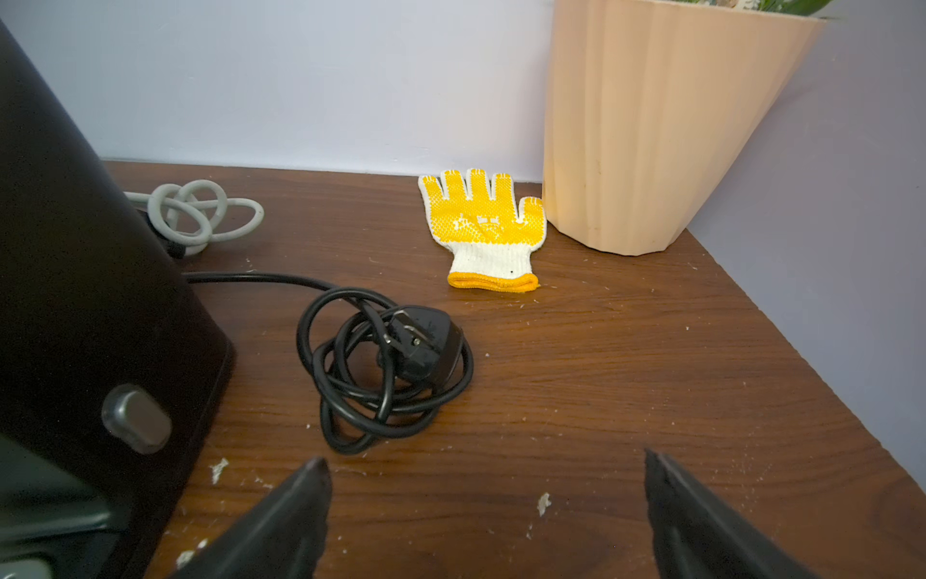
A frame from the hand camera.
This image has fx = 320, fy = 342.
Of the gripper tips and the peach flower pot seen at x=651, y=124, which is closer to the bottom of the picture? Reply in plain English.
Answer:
The gripper tips are closer to the bottom edge than the peach flower pot seen at x=651, y=124.
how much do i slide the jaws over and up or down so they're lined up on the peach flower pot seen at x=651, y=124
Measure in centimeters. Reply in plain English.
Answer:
Roughly 12 centimetres to the right and 8 centimetres up.
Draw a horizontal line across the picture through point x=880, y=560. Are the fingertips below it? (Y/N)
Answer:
N.
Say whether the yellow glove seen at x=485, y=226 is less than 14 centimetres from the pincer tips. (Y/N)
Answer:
N.
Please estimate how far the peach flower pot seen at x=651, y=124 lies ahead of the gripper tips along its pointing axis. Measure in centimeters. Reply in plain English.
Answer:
19 centimetres in the pointing direction.
